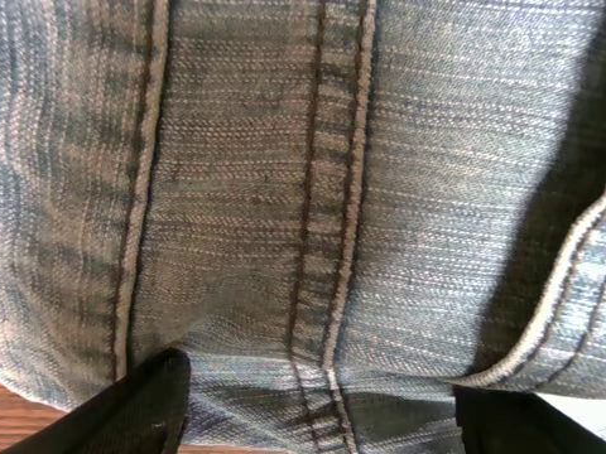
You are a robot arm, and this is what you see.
forward TCP travel left to the stitched hem near (157, 33) - 1.3 cm.
EE-frame delta to the denim near (373, 197) - 1.0 cm to the right, 4.2 cm up and 0.4 cm forward.
planar fingertip move to the stitched hem near (157, 33) - 3.0 cm to the left and 7.1 cm up.
